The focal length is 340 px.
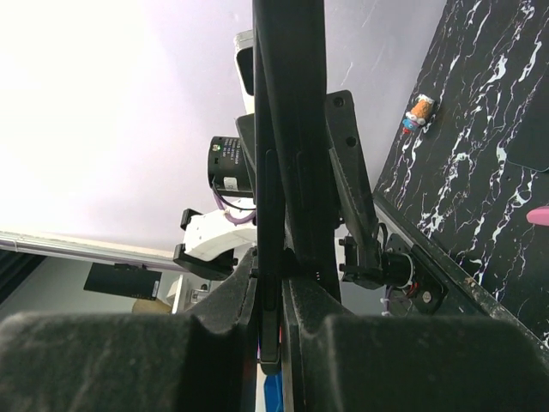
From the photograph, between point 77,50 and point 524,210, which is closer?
point 524,210

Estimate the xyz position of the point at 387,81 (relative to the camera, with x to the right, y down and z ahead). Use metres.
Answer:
(0.262, -0.297, 0.780)

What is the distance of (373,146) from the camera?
836 mm

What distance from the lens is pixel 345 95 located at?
241 millimetres

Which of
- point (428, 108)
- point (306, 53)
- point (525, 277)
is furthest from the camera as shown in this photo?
point (428, 108)

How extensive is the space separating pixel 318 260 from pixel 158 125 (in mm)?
740

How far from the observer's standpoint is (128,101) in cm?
73.5

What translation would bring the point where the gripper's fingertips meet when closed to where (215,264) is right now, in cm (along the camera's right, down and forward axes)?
(-9.8, 7.3, 41.7)

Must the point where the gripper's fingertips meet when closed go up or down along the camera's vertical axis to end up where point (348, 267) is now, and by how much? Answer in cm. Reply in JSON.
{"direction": "down", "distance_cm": 7.7}

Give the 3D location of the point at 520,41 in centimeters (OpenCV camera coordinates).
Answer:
(35.8, -24.4, 48.5)

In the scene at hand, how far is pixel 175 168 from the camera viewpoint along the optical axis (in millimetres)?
802

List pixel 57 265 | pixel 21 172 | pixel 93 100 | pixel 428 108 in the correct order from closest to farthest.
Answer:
pixel 428 108 < pixel 93 100 < pixel 21 172 < pixel 57 265

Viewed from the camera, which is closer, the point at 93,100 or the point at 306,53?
the point at 306,53

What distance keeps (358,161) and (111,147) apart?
70.3 cm

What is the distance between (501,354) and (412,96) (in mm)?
811

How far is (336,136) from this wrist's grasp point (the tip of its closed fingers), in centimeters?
11.9

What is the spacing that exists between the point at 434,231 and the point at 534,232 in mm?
187

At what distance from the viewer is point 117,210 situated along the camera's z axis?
32.73 inches

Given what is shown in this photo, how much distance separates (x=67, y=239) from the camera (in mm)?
847

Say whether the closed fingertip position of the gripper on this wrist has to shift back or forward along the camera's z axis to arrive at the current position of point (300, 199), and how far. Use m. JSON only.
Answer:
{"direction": "back", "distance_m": 0.053}

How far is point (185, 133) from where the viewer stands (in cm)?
77.3

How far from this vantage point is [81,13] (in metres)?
0.662

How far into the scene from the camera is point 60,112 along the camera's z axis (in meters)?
0.730

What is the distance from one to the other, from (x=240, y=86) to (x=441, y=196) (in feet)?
1.546

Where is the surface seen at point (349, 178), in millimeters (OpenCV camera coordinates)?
(48, -19, 215)

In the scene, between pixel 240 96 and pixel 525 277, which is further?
pixel 240 96

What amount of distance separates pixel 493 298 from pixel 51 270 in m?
3.859
